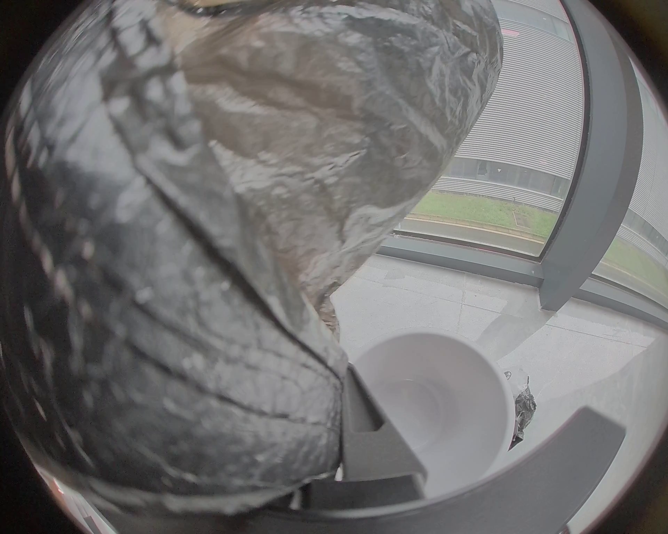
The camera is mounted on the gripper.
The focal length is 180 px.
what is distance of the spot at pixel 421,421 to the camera It's roughly 290 millimetres from the lens.
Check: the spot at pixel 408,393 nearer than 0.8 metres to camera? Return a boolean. true
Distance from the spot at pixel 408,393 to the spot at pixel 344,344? It's about 209 millimetres.
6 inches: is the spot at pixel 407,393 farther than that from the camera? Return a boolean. true
